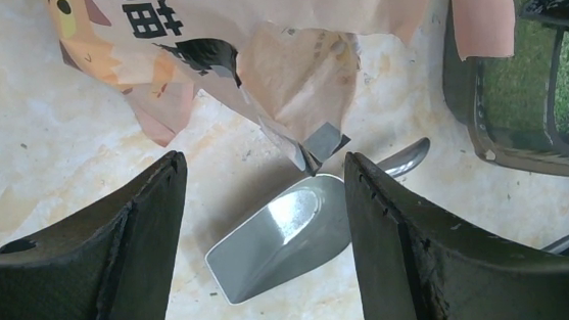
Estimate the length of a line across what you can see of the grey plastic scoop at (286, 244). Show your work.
True span: about 6.7 cm
Edges: (265, 207), (303, 273)
Span in pixels = sqrt((303 - 265)^2 + (273 - 207)^2) = 76 px
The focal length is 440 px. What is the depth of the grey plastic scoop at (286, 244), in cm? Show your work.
Depth = focal length * true span / span in pixels = 440 * 6.7 / 76 = 38.8 cm
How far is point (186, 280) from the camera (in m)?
0.377
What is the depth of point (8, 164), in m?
0.319
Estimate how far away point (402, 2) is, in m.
0.153
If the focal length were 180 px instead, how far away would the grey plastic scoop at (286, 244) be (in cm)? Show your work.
Depth = focal length * true span / span in pixels = 180 * 6.7 / 76 = 15.9 cm
